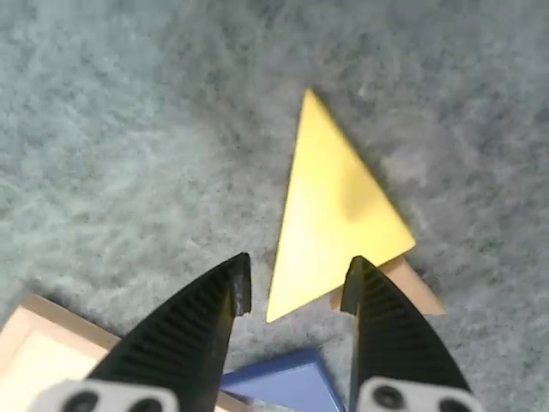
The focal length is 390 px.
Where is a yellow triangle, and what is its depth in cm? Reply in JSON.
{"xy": [340, 216], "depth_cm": 14.4}
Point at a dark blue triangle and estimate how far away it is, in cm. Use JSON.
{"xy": [294, 381], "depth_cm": 17.8}
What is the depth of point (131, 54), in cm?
12.4
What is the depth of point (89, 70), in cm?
12.6
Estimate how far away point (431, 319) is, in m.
0.172
